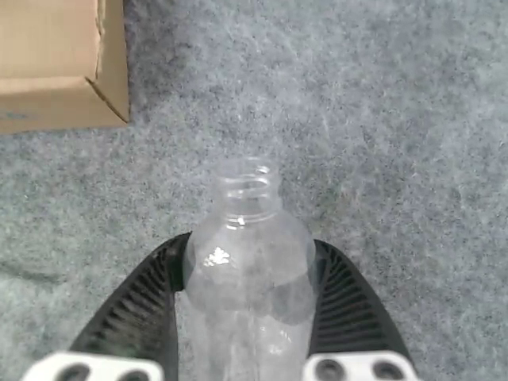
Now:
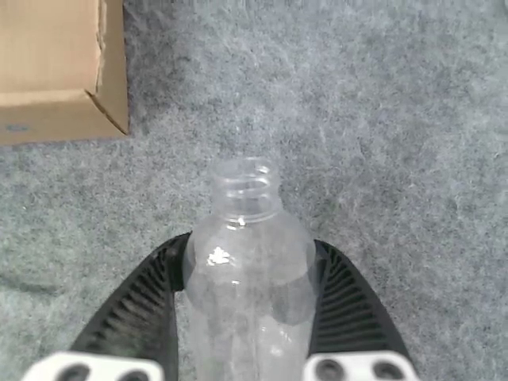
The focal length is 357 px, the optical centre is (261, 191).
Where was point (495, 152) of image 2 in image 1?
[500, 141]
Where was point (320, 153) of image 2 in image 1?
[322, 142]
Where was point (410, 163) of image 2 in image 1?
[414, 152]
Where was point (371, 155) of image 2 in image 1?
[374, 143]
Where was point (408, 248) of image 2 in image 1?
[410, 238]
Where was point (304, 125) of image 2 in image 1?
[307, 113]
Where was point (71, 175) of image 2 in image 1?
[72, 163]
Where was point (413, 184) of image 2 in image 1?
[416, 173]
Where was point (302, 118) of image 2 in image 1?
[304, 106]
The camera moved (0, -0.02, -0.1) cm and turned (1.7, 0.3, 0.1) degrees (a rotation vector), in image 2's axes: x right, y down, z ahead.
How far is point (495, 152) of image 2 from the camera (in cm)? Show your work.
In image 1: (500, 141)
Lens distortion: small
Without the rotation = (500, 141) rotated by (-1.7, -0.3, -0.1) degrees = (496, 152)
Shift in x = 496 - 495 = 1 px, too small to triangulate
Estimated depth ≈ 21.2 cm
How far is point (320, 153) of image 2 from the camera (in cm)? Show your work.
In image 1: (322, 142)
Lens distortion: small
Without the rotation = (322, 142) rotated by (-1.7, -0.3, -0.1) degrees = (320, 153)
Shift in x = 320 - 320 = 0 px, too small to triangulate
Estimated depth ≈ 20.0 cm
